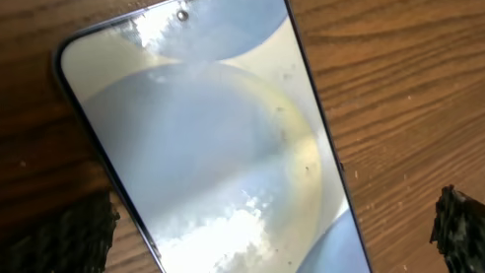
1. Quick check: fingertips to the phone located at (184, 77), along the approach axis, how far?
0.024 m from the fingertips.
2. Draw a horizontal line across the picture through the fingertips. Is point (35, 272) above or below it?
Point (35, 272) appears below the fingertips in the picture.
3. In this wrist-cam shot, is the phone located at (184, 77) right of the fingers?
no
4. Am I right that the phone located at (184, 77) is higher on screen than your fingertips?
Yes.
